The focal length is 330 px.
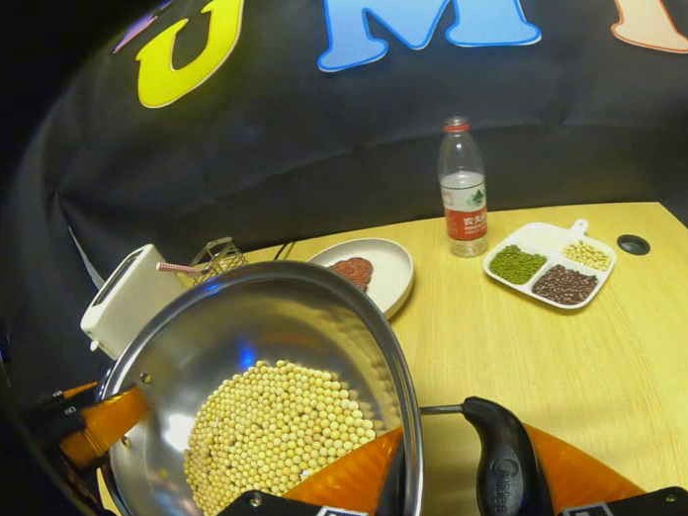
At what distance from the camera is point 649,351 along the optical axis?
0.632 ft

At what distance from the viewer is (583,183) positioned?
1.395ft

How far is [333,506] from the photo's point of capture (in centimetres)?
6.6

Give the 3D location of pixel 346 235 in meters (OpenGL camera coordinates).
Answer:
(0.004, 0.049, -0.627)

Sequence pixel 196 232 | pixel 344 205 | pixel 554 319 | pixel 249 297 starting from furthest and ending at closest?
pixel 196 232 → pixel 344 205 → pixel 554 319 → pixel 249 297

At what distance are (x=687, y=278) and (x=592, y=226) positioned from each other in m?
0.19

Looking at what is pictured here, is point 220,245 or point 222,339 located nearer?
point 222,339

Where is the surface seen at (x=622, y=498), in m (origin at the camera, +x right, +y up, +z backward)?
(0.068, -0.075, -0.035)

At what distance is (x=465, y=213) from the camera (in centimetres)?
40.1

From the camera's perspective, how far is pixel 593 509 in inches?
1.36

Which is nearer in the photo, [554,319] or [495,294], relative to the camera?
[554,319]

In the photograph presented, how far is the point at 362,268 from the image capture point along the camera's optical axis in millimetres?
485

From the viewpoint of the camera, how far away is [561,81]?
0.34 m

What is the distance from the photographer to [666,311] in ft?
0.70

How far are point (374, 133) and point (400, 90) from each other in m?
0.10

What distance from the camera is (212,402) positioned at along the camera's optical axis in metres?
0.23

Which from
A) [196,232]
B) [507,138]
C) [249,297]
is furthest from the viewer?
[196,232]

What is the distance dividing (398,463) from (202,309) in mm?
207

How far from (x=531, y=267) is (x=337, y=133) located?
397mm

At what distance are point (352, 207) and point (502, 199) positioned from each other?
10.91 inches

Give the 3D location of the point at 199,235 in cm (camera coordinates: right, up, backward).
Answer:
(-35.1, 6.9, -69.7)

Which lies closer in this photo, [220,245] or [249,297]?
[249,297]

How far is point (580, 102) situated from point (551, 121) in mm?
67
